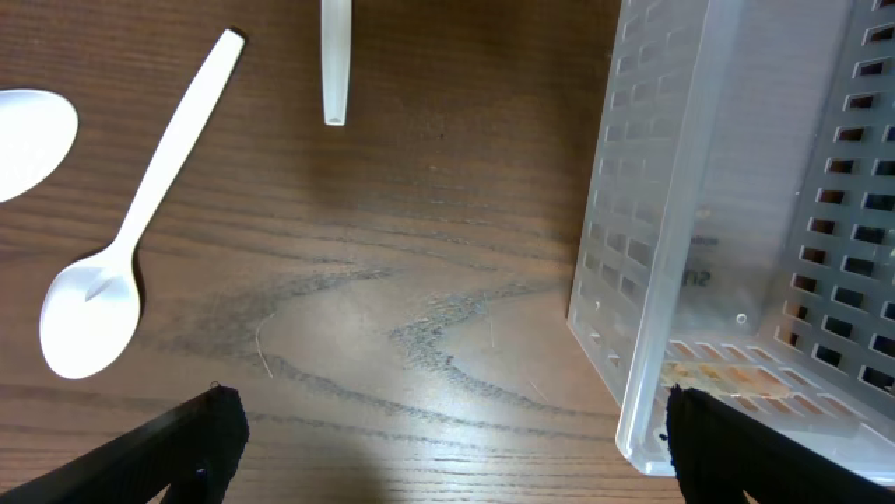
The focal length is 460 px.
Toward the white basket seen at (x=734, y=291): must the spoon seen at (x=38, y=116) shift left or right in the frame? right
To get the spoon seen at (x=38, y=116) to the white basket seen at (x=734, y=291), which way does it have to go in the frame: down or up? down
